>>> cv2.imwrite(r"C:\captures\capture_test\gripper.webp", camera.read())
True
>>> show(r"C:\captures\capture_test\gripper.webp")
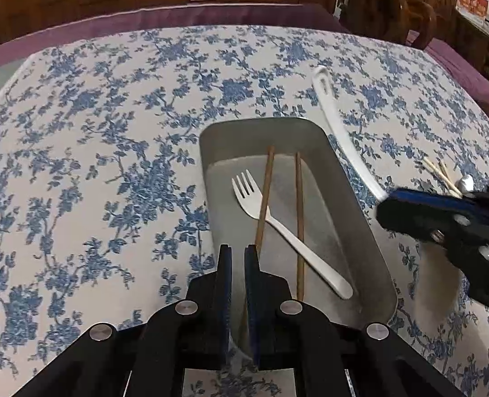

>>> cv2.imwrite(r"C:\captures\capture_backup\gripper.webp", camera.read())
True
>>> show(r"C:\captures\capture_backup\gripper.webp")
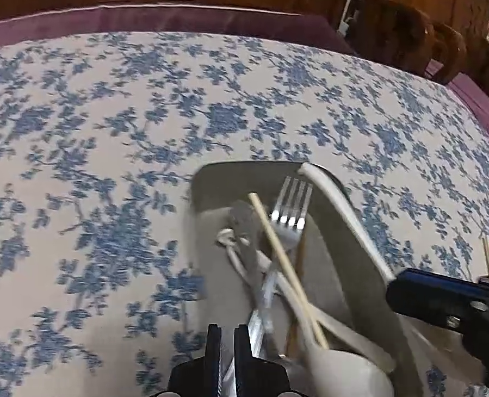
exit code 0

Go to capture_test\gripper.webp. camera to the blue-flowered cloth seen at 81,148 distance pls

29 cm

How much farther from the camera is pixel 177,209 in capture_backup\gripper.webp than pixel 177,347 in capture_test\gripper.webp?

21 cm

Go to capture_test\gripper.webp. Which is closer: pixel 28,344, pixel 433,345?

Pixel 28,344

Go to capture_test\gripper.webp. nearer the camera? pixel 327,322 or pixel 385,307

Pixel 327,322

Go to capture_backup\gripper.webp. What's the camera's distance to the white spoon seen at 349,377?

17 cm

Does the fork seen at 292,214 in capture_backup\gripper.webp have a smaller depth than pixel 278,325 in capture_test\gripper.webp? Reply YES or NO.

NO

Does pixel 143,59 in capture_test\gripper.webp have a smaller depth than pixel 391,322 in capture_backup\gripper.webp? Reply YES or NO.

NO

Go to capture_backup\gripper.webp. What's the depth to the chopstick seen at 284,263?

23 cm

